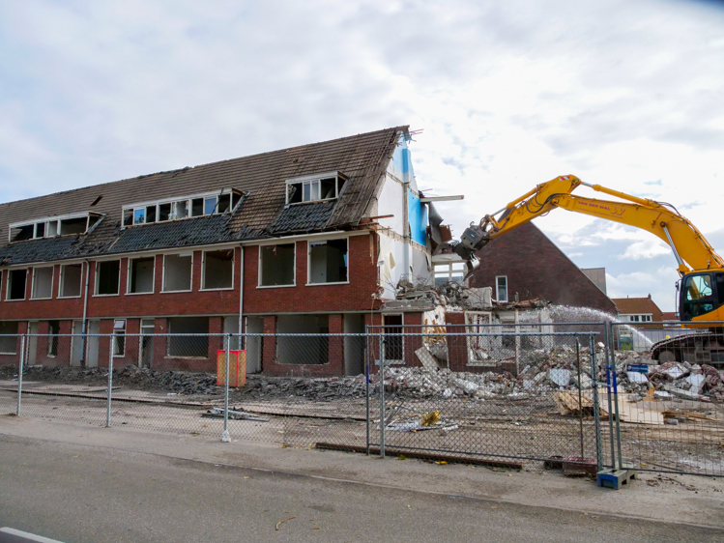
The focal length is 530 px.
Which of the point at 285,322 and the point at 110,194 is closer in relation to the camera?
the point at 285,322

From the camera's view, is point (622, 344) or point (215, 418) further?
point (215, 418)

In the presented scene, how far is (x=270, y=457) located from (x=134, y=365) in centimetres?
1770

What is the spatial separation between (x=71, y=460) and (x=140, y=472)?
5.12ft

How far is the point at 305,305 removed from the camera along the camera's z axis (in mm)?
20967

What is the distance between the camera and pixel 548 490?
20.9 ft

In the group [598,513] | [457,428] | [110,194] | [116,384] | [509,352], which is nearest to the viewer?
[598,513]

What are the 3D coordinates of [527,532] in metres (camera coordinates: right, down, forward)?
(1.58, 2.50, 5.05)

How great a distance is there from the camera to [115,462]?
782 centimetres

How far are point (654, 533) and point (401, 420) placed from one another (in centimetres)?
537

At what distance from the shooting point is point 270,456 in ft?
27.0

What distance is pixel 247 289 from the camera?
73.0ft

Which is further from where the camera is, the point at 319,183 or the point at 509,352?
the point at 319,183

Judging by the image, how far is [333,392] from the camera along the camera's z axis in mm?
15335

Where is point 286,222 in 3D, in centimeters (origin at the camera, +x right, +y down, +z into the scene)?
(-314, -203, 2193)

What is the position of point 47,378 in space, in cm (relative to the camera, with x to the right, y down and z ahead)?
(-1333, 453, 2236)

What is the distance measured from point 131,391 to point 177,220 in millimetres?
10457

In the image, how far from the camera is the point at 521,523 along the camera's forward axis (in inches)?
209

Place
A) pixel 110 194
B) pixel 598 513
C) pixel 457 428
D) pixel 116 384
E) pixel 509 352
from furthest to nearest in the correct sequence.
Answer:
1. pixel 110 194
2. pixel 116 384
3. pixel 509 352
4. pixel 457 428
5. pixel 598 513

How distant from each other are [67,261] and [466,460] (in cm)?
2612

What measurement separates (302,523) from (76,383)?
1874 centimetres

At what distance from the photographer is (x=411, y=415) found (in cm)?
1026

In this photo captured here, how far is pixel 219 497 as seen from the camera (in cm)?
613
